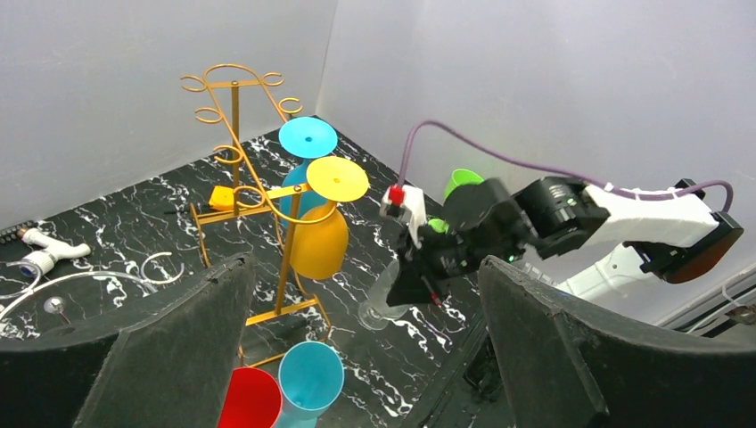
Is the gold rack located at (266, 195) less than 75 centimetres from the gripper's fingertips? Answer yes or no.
yes

